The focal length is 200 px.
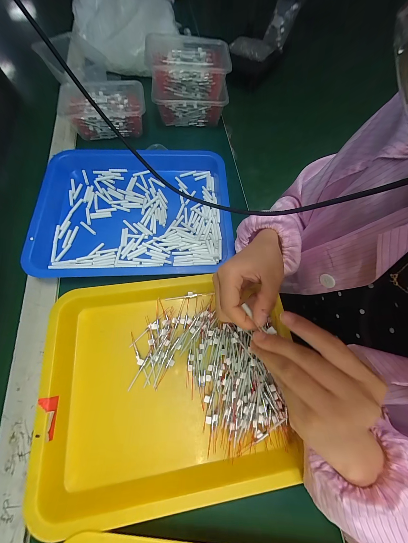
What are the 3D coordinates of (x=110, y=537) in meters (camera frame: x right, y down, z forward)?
(-0.094, 0.268, 0.203)

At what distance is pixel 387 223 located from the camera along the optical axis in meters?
0.188

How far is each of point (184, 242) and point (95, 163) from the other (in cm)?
24.8

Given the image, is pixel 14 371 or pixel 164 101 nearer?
pixel 14 371

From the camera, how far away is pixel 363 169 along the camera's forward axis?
223mm

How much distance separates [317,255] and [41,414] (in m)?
0.392

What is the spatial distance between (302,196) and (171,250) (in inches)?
9.12

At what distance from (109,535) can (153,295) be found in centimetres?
25.6

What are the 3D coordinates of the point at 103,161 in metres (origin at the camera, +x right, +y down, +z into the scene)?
(-0.199, -0.220, 0.402)

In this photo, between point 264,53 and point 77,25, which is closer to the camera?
point 77,25

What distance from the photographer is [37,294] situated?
0.320 meters

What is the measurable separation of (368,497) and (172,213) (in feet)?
1.361

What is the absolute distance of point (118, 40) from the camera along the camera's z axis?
20.15 inches

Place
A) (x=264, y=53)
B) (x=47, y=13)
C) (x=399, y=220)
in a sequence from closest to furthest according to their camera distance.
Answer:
(x=399, y=220)
(x=47, y=13)
(x=264, y=53)

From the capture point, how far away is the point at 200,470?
24.2 cm

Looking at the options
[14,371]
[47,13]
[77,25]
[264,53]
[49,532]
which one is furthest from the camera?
[264,53]

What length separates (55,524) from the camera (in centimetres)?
20.2

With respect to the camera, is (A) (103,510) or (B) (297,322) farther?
(A) (103,510)

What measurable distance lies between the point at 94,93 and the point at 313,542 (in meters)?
0.815

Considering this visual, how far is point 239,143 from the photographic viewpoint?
1277mm

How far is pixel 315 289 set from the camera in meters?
0.291

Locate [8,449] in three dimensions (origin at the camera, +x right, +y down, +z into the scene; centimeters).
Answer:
(-24.2, 22.0, 25.0)

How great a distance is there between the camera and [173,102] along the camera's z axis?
0.435 metres
